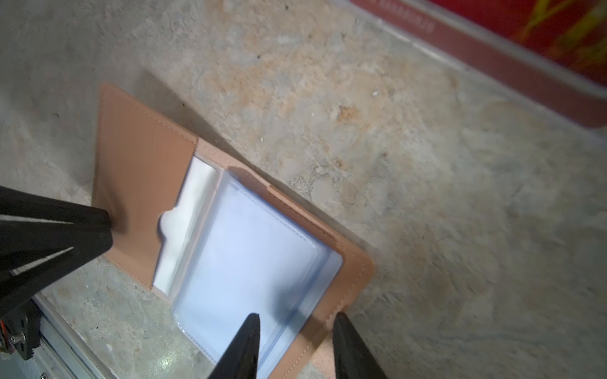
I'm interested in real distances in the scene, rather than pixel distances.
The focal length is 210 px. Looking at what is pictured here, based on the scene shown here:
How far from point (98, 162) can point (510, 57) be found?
0.20m

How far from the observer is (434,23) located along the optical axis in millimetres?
67

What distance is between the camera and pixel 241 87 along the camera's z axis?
0.10 meters

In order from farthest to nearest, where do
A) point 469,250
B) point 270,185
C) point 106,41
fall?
point 106,41
point 270,185
point 469,250

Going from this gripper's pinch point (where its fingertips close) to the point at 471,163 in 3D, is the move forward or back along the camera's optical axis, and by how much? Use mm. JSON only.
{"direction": "back", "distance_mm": 20}

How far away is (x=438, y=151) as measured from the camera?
78 millimetres

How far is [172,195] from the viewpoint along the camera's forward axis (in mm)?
120

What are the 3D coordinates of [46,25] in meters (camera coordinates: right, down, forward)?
(-0.183, -0.126, 0.159)

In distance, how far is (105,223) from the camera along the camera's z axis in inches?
5.17

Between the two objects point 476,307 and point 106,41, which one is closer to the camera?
point 476,307

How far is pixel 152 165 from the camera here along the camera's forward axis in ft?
0.39

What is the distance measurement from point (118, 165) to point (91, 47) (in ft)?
0.28

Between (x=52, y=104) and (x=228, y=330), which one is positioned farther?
(x=52, y=104)

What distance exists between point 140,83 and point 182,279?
116 millimetres

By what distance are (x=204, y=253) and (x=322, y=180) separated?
0.08m

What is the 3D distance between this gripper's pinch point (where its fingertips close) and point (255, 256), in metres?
0.03

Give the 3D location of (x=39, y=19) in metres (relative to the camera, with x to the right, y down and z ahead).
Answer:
(-0.191, -0.132, 0.161)

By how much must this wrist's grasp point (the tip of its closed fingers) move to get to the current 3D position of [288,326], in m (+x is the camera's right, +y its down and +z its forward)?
(-0.001, 0.006, 0.010)

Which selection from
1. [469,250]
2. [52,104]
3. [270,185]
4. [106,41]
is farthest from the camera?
[52,104]

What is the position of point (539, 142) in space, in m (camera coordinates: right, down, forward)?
(0.078, -0.018, 0.067)

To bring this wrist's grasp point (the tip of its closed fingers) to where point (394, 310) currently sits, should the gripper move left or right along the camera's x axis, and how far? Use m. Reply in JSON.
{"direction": "right", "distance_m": 0.045}

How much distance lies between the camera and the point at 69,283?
20.4cm

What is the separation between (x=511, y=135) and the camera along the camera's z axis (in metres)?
0.07

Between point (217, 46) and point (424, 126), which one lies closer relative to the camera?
point (424, 126)

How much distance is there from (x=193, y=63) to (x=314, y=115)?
0.07 metres

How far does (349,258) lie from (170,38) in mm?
144

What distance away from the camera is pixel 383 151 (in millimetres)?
85
